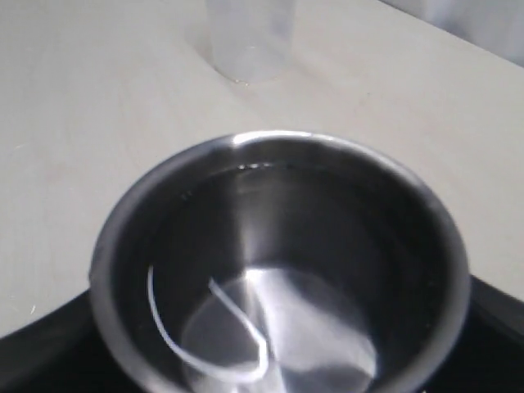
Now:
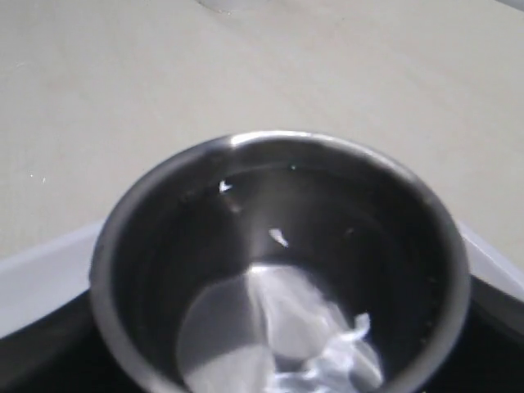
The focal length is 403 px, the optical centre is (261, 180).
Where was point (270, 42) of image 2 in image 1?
[289, 116]
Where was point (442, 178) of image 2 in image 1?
hidden
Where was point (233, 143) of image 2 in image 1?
moved
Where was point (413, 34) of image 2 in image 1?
[445, 109]
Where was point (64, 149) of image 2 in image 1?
[58, 259]
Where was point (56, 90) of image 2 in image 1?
[57, 177]
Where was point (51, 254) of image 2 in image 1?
out of view
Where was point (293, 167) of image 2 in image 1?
moved
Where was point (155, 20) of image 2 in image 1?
[168, 85]
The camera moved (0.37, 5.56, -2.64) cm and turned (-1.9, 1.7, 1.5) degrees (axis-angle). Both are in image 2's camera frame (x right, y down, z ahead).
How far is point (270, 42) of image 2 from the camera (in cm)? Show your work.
In image 1: (289, 116)
Lens distortion: small
With the camera's turn undone = (289, 116) rotated by (1.9, -1.7, -1.5) degrees = (275, 102)
Disparity in y = 102 - 42 = 60 px
Pixels from centre = 102 - 180 = -78 px
Depth = (focal length · move down - pixels from centre · move ahead) / disparity = (403 · 5.56 - (-78) · (-2.64)) / 60 = (2240.68 - 205.92) / 60 = 2034.76 / 60 = 33.9 cm
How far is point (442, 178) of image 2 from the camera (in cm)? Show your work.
In image 1: hidden, so can't triangulate
Depth by eye ≈ 22.1 cm
